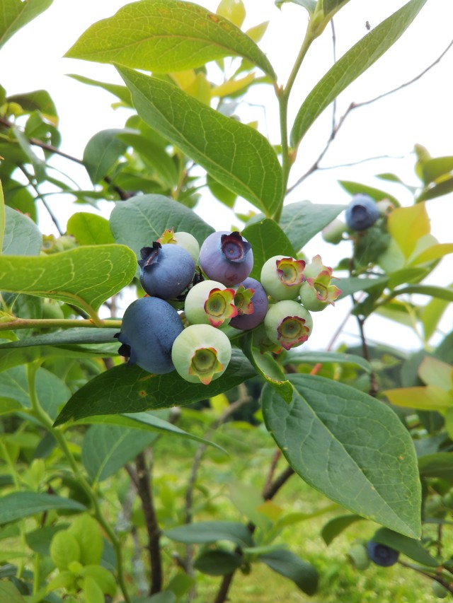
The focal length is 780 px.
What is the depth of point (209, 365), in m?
0.145
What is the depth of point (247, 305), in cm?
15.6
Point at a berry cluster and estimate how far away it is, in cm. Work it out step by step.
Pixel: (216, 303)
Opposite edges: (122, 322), (330, 278)
Apparent size = √((330 - 122)² + (322 - 278)²) = 213 px
Actual size ≈ 4.2 cm
Distance from the camera = focal length · actual size / apparent size = 780 · 4.2 / 213 = 15.4 cm
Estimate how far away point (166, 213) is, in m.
0.190
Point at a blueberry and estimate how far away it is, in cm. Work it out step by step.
Pixel: (149, 334)
Opposite edges: (149, 297), (150, 372)
Apparent size = √((150 - 149)² + (372 - 297)²) = 75 px
Actual size ≈ 1.4 cm
Distance from the camera = focal length · actual size / apparent size = 780 · 1.4 / 75 = 14.6 cm
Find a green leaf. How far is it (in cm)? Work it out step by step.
Pixel: (147, 390)
Opposite edges: (61, 411), (255, 373)
Apparent size = √((255 - 61)² + (411 - 373)²) = 198 px
Actual size ≈ 4.2 cm
Distance from the camera = focal length · actual size / apparent size = 780 · 4.2 / 198 = 16.5 cm
